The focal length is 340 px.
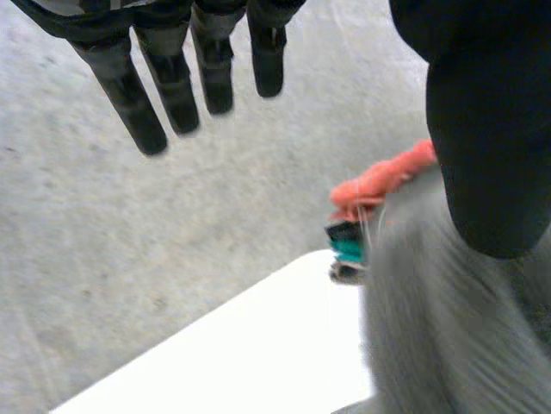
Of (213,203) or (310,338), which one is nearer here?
(310,338)

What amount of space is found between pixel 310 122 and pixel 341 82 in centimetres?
25.2

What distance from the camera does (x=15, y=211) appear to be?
0.553 metres

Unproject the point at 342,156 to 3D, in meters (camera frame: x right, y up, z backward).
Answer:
(0.220, 0.179, -1.132)

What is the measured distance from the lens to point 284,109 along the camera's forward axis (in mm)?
988

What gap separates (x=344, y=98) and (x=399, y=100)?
0.394m

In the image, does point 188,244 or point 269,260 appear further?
point 269,260

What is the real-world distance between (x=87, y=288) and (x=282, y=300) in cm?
35.7

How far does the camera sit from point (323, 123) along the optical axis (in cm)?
109.2

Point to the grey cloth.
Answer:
[448,320]

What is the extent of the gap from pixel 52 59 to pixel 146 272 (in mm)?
437

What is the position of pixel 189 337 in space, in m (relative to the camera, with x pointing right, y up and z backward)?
(-0.165, -0.244, -0.644)

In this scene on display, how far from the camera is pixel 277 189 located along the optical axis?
0.928m

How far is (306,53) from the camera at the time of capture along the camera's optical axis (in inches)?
42.83

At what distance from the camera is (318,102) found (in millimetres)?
1092

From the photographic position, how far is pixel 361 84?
1.266 m

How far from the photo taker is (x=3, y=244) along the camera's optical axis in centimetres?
53.6

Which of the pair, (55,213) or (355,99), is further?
(355,99)
